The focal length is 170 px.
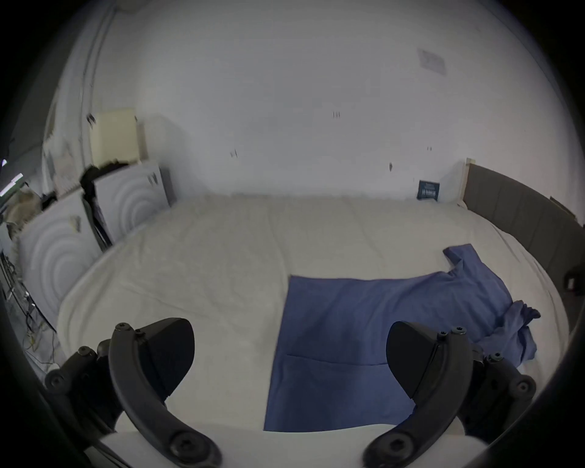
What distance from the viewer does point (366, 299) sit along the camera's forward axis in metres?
0.32

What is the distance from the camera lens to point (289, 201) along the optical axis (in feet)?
2.79

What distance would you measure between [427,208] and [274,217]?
0.79 meters

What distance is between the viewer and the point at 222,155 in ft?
3.31

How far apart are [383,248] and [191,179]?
130.0 cm

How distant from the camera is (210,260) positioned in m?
0.45

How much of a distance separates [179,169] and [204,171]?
26.0 centimetres

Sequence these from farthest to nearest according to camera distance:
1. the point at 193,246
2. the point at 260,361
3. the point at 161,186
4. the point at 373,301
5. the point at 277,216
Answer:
1. the point at 161,186
2. the point at 277,216
3. the point at 193,246
4. the point at 373,301
5. the point at 260,361

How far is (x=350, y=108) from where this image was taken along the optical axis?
76.1 centimetres

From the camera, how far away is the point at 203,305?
31.9cm

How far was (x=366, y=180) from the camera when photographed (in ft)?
3.12

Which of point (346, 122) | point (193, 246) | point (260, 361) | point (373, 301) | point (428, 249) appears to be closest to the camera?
point (260, 361)

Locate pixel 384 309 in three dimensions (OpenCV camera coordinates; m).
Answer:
(0.180, 0.147, 0.290)

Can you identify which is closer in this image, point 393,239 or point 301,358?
point 301,358

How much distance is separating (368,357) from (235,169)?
1149 millimetres

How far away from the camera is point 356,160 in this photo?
2.967 feet

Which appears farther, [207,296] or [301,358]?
[207,296]

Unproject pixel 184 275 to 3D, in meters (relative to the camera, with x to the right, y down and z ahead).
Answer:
(-0.288, 0.108, 0.394)

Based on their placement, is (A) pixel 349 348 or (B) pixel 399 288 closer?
(A) pixel 349 348

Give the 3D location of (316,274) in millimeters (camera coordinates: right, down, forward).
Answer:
(54, 91, 391)

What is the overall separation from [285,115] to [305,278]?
0.91 m

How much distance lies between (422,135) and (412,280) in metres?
0.96

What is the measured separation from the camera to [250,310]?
312 millimetres
